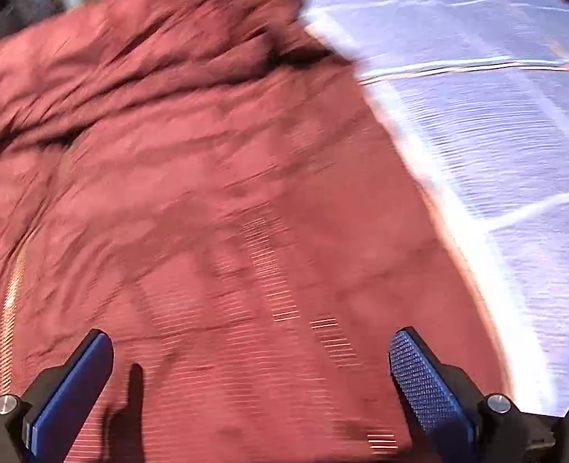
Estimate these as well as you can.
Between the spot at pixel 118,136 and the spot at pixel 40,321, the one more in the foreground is the spot at pixel 40,321.
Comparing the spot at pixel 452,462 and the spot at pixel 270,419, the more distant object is the spot at pixel 270,419.
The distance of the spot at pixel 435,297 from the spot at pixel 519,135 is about 16.7 cm.
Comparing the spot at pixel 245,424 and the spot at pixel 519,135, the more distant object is the spot at pixel 519,135.
